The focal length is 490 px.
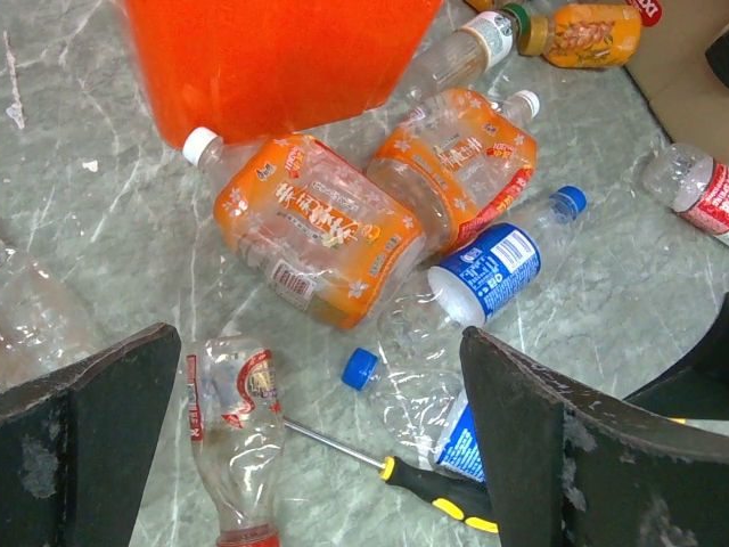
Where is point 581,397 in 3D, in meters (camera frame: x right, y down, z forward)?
(0.040, 0.023, 0.093)

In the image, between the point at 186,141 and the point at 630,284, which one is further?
the point at 630,284

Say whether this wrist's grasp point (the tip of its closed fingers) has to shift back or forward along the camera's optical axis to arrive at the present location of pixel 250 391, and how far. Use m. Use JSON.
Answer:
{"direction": "forward", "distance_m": 0.170}

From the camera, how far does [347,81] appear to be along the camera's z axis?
16.78 inches

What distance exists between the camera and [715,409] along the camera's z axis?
0.339 metres

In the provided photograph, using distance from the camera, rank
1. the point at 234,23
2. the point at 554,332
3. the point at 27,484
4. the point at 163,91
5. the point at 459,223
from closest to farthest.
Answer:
the point at 27,484 < the point at 234,23 < the point at 163,91 < the point at 459,223 < the point at 554,332

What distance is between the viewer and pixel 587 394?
0.094 metres

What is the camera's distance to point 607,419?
8.1cm

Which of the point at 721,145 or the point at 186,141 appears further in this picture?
the point at 721,145

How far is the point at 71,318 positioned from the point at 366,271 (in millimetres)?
221

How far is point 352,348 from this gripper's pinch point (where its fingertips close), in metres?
0.257

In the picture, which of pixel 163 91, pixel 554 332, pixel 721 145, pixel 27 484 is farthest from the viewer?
pixel 721 145

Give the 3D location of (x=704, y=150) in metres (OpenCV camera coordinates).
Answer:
(0.372, -0.134, 0.555)

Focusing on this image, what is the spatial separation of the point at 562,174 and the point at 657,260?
5.17 inches

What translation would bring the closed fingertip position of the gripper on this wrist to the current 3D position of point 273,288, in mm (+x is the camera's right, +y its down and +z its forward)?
(-55, -7, 222)

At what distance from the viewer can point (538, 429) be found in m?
0.093

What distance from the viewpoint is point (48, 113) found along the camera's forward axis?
0.403 metres

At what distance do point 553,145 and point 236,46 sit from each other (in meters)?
0.360

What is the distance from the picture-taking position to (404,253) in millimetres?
361

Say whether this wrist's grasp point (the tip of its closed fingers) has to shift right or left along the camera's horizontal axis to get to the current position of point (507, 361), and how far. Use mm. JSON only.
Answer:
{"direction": "right", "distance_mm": 46}

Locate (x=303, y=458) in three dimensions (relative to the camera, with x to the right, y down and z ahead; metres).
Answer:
(-0.046, 0.138, 0.362)

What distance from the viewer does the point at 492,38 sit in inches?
19.79

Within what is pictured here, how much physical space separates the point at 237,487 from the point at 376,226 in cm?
20.1

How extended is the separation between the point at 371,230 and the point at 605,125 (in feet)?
1.207

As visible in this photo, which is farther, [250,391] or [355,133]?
[355,133]

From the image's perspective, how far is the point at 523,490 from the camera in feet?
0.330

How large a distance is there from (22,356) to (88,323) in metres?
0.051
